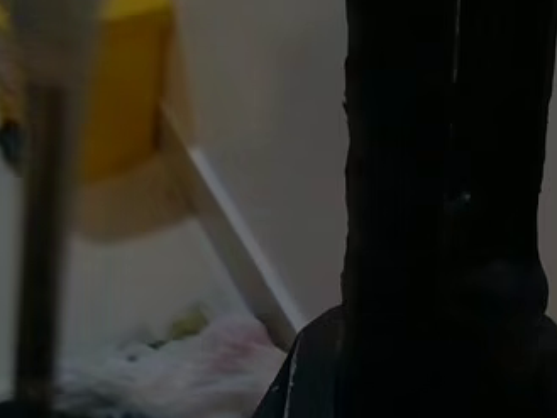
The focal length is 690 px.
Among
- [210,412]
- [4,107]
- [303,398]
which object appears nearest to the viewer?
[303,398]

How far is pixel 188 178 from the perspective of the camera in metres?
0.971

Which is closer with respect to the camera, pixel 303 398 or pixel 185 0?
pixel 303 398

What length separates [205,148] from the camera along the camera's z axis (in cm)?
92.0

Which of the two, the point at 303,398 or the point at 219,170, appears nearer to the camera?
the point at 303,398

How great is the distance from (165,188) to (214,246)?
135 millimetres

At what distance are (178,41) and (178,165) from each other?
0.580 feet

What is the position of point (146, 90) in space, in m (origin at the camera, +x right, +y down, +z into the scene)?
(-0.178, -0.163, 0.964)

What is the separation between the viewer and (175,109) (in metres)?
0.974

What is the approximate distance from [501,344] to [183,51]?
879mm

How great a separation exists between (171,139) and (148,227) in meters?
0.131

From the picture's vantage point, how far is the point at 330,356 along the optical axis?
8.0 centimetres

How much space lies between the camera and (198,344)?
2.577 feet

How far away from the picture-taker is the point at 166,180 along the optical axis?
1.029 metres

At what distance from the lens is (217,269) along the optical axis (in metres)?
0.925

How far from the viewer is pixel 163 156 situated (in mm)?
1044

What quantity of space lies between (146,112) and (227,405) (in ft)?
1.447

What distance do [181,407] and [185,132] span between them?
383 mm

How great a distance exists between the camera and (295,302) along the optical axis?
793 millimetres

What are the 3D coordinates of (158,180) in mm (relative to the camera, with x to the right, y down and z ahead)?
(-172, -43, 1028)

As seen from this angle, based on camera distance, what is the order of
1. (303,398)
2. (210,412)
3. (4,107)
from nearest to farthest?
(303,398) < (210,412) < (4,107)

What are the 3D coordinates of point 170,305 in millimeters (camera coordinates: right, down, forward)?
(-133, 119, 882)
